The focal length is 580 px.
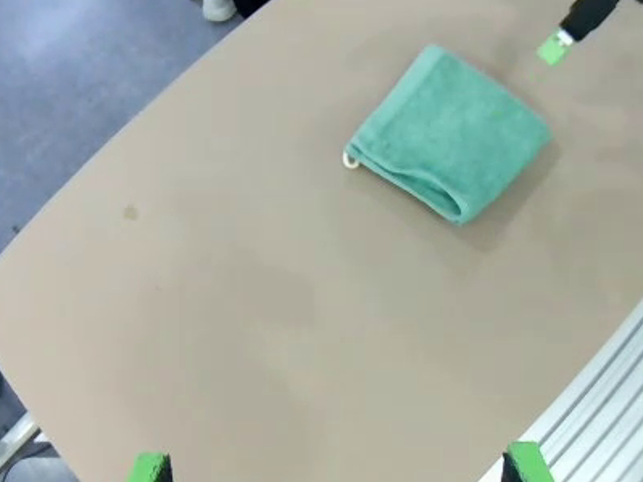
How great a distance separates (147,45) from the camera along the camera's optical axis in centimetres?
183.9

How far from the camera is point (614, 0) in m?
0.489

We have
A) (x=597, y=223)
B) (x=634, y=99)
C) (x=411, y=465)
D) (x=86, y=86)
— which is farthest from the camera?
(x=86, y=86)

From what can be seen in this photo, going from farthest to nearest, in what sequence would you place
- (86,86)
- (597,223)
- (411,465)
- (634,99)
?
(86,86)
(634,99)
(597,223)
(411,465)

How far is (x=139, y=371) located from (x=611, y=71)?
0.689 meters

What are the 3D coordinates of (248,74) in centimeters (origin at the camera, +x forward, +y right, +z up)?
(72.4, -9.2, 21.2)

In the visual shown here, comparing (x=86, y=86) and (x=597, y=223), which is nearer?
(x=597, y=223)

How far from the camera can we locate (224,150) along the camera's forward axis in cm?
69.6

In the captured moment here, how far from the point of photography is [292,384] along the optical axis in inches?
23.97

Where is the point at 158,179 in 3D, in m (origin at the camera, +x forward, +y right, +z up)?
(0.695, -0.198, 0.077)

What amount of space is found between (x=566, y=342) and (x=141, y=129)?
0.571 meters

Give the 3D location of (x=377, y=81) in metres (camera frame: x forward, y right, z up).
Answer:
(0.700, 0.068, 0.197)

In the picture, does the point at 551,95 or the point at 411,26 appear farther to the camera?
the point at 411,26

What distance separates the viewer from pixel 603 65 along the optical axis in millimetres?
678

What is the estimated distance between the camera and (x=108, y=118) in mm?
1778

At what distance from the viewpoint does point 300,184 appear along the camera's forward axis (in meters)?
0.672

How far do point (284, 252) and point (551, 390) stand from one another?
330mm

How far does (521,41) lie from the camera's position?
698 mm

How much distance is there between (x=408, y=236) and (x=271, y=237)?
0.153 m

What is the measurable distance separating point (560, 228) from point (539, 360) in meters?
0.152

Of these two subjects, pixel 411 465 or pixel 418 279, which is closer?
pixel 411 465

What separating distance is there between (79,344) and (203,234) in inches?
7.82

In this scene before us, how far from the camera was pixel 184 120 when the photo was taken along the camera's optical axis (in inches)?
28.15
